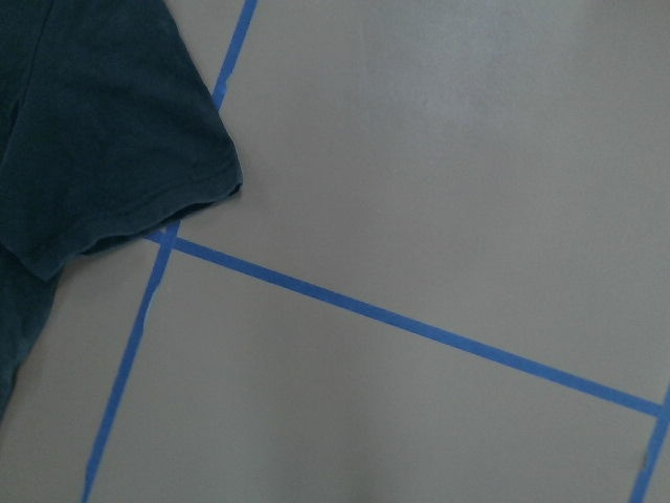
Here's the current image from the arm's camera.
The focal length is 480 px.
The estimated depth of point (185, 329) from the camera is 15 inches.
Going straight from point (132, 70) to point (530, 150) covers 13 inches.
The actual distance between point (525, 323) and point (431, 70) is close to 8 inches.
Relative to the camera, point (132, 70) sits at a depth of 15 inches.
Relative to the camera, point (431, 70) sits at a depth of 15 inches.
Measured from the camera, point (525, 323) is 15 inches away.
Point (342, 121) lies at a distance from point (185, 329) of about 8 inches.
